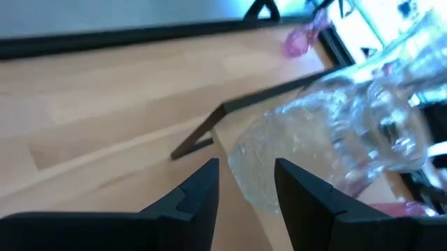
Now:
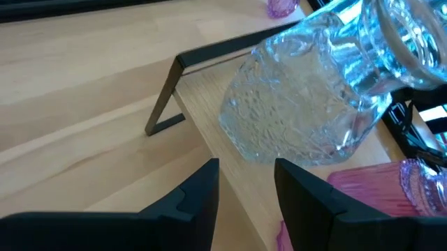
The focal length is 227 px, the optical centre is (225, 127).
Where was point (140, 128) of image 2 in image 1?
[166, 153]
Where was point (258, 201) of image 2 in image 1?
[278, 231]
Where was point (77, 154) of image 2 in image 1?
[110, 173]
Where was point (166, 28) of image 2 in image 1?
[194, 63]
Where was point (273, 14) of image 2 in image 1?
[288, 53]
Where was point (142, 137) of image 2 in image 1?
[167, 161]
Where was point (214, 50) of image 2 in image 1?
[250, 100]
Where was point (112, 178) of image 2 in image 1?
[139, 197]
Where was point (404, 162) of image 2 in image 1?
[407, 204]
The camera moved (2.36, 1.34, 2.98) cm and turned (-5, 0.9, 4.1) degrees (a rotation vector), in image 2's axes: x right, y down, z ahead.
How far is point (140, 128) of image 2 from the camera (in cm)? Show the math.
In image 1: (166, 153)
Lens distortion: small
Corrected for the turn = (166, 153) rotated by (5, -0.9, -4.1) degrees = (164, 137)
Parallax in x = 164 - 140 = 24 px
Pixels from centre = 164 - 225 = -61 px
Depth = (focal length * move right - pixels from centre * move ahead) / parallax = (227 * 2.36 - (-61) * 2.98) / 24 = (535.72 - (-181.78)) / 24 = 717.5 / 24 = 29.9 cm
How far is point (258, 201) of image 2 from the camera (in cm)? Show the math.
In image 1: (278, 231)
Lens distortion: small
Corrected for the turn = (278, 231) rotated by (5, -0.9, -4.1) degrees = (279, 204)
Parallax in x = 279 - 258 = 21 px
Pixels from centre = 279 - 225 = 54 px
Depth = (focal length * move right - pixels from centre * move ahead) / parallax = (227 * 2.36 - 54 * 2.98) / 21 = (535.72 - 160.92) / 21 = 374.8 / 21 = 17.8 cm
